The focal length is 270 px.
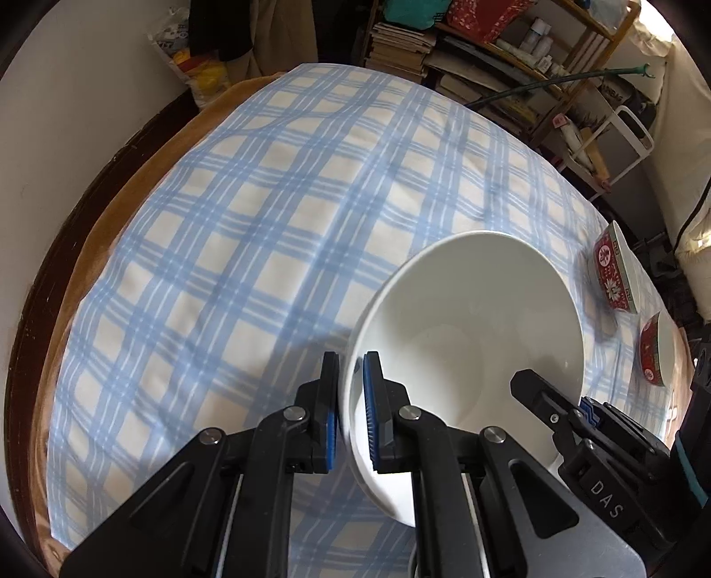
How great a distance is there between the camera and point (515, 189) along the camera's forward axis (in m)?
0.24

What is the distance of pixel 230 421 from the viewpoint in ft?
0.47

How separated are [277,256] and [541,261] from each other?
16.0 cm

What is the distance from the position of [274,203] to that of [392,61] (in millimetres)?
816

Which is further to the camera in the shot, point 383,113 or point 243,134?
point 383,113

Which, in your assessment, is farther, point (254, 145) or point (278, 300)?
point (254, 145)

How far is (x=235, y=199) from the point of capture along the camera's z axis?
0.641ft

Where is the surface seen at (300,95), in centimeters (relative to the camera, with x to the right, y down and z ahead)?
(-6.1, -22.8, 25.9)

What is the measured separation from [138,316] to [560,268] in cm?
37.4

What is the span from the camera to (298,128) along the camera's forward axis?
0.23 meters

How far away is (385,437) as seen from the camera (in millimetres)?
70

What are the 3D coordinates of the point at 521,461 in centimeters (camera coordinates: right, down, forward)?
(4.5, 4.5, 5.2)

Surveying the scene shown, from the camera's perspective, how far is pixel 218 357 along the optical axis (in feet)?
0.51

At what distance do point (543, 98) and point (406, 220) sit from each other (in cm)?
93.2

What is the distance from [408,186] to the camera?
0.704 feet

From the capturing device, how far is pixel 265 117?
0.24 meters

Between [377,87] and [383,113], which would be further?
[377,87]

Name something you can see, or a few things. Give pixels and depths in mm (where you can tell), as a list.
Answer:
- blue checked tablecloth (248, 250): 181 mm
- large plain white bowl (466, 329): 153 mm
- white rack (625, 130)
